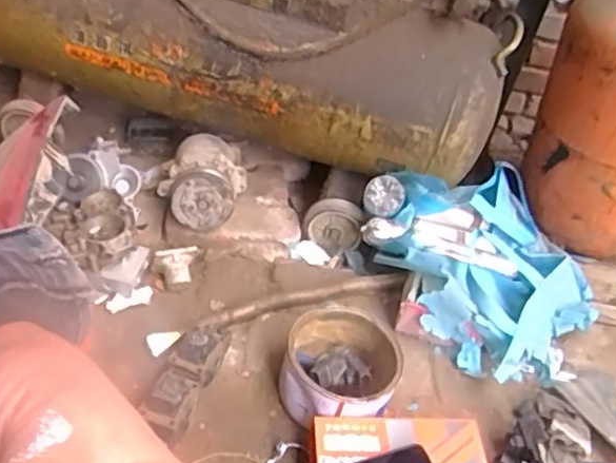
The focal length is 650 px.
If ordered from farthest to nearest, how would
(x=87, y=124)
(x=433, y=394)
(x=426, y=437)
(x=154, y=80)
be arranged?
1. (x=87, y=124)
2. (x=154, y=80)
3. (x=433, y=394)
4. (x=426, y=437)

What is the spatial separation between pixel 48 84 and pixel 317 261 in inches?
22.11

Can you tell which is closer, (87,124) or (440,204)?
(440,204)

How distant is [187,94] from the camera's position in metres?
1.02

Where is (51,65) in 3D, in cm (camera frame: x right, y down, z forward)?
(-42.1, -27.1, 105.0)

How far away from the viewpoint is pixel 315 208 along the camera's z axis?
1.12 meters

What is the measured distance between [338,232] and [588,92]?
45.2 cm

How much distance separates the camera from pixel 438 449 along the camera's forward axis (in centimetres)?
79.3

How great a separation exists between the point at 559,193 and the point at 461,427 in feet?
1.68

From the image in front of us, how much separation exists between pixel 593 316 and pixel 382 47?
1.752 feet

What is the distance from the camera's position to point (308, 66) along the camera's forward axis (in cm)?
97.4

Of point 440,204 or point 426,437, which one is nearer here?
point 426,437

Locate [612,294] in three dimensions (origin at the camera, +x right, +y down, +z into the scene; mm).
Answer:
(515, 107, 1109)

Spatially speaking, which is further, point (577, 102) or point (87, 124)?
point (87, 124)

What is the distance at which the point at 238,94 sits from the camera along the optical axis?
100.2 centimetres

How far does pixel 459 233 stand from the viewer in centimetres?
110.4

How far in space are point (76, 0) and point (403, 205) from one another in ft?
1.94

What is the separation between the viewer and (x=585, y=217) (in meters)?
1.12

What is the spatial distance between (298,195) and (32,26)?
1.834 feet

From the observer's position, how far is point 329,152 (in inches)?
41.47

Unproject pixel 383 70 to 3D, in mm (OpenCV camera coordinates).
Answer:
(114, -243, 976)

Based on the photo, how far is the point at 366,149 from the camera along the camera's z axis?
1.03 metres

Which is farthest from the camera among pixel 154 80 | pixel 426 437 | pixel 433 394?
pixel 154 80
